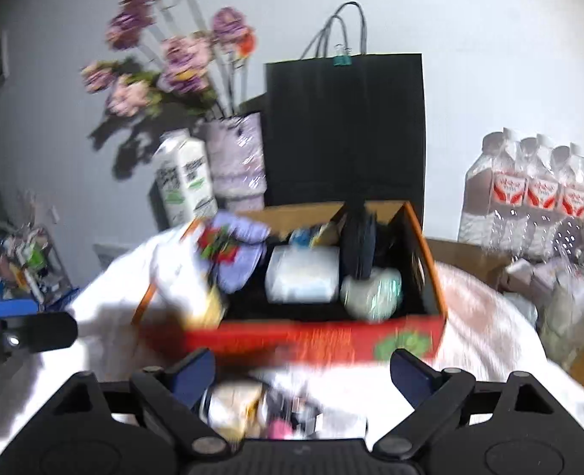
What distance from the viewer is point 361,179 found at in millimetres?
462

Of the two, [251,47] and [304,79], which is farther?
[304,79]

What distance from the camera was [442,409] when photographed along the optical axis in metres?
0.06

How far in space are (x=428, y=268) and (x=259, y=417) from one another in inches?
8.67

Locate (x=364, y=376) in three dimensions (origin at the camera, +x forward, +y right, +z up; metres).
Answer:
(0.281, 0.071, -0.133)

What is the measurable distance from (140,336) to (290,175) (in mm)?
332

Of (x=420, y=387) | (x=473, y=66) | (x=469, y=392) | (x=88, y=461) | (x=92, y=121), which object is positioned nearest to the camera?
(x=88, y=461)

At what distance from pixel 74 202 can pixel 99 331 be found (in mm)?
1011

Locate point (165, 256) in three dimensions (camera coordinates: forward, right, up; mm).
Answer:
(294, -125, -17)

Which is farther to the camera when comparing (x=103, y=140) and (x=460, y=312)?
(x=103, y=140)

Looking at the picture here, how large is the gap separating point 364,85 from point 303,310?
31.5 cm

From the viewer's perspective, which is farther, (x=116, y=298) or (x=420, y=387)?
(x=116, y=298)

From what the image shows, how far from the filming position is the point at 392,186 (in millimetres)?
440

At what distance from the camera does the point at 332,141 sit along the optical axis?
18.17 inches

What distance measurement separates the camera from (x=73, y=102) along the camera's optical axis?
2.747 feet

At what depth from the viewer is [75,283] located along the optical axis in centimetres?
147.9

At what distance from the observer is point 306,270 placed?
35.9 centimetres

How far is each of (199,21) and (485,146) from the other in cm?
60.7

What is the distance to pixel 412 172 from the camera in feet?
1.36

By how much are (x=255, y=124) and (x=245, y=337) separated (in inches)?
14.56

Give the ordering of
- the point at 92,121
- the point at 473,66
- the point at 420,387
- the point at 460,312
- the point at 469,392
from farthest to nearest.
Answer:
the point at 92,121
the point at 473,66
the point at 460,312
the point at 420,387
the point at 469,392

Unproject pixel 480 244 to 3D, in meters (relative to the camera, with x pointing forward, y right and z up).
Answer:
(0.515, 0.349, -0.004)

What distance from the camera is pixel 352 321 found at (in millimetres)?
315
